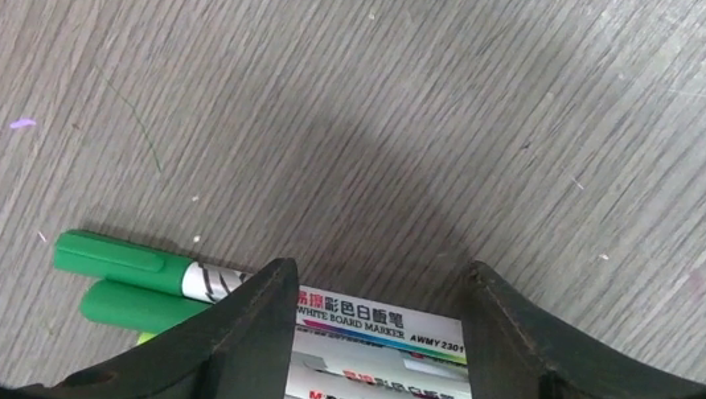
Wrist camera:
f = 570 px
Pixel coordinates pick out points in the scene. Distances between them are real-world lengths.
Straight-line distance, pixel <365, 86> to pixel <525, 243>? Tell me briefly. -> Straight-line distance, pixel <365, 86> to pixel <525, 243>: 0.058 m.
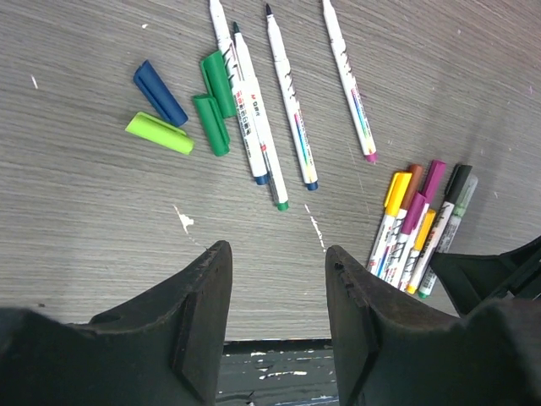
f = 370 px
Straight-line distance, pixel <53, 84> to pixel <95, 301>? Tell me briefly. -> Straight-line distance, pixel <53, 84> to pixel <95, 301>: 0.143 m.
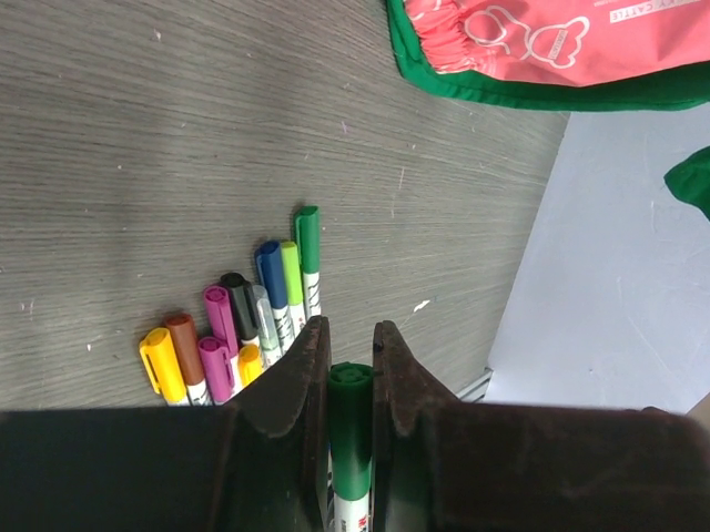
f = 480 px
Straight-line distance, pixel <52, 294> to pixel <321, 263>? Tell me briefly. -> Straight-line distance, pixel <52, 294> to pixel <321, 263>: 0.161 m.
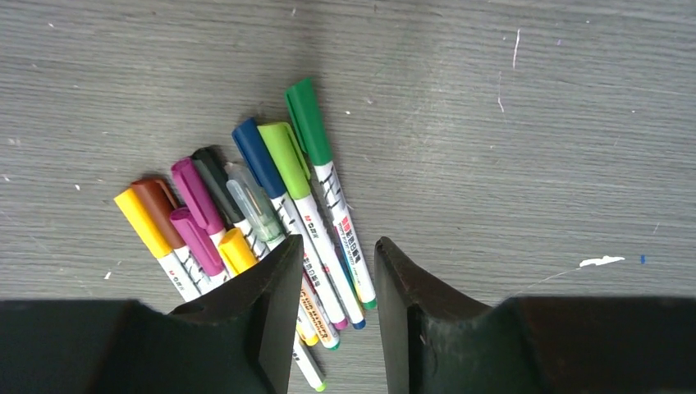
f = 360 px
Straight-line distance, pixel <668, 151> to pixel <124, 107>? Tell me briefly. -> Straight-line distance, pixel <668, 151> to pixel <124, 107>: 0.289 m.
